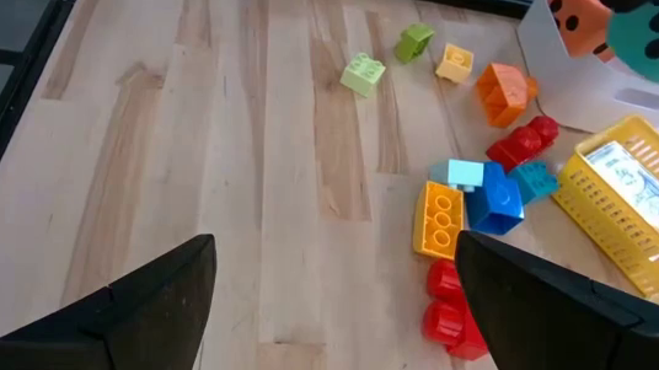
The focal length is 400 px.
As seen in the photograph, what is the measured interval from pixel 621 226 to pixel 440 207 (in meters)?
0.153

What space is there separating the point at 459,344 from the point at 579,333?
21.4 cm

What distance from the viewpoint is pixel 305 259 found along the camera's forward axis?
28.9 cm

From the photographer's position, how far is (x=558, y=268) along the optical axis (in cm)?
8.6

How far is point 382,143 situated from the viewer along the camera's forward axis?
0.370 metres

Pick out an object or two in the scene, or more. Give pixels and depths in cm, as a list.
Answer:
- orange die [580,19]: 44.8 cm

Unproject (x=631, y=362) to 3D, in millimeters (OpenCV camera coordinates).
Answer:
(46, 27, 63)

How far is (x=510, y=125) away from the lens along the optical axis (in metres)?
0.429

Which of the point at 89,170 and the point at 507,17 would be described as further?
the point at 507,17

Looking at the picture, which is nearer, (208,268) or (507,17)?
(208,268)

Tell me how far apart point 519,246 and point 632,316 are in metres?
0.302

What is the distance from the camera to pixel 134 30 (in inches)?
14.63

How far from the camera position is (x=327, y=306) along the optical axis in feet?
0.900

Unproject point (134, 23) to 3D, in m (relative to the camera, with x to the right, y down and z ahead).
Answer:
(-0.188, -0.155, 0.375)

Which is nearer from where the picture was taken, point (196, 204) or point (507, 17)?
point (196, 204)

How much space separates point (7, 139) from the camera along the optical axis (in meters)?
0.279

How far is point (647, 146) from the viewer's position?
15.37 inches

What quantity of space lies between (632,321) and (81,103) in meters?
0.360
